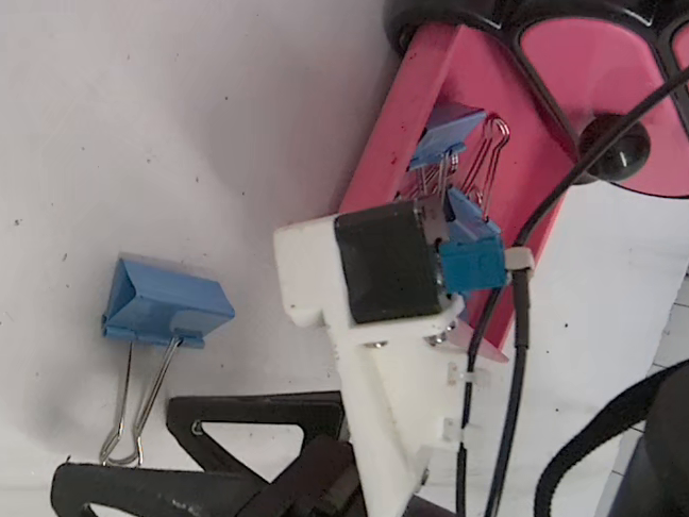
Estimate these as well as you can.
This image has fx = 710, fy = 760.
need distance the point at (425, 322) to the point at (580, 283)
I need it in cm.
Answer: ~55 centimeters
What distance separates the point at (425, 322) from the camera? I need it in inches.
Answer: ~8 inches
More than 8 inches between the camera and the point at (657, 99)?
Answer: yes
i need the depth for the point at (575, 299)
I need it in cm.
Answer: ~73 centimeters
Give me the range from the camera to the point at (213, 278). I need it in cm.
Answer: ~32 centimeters
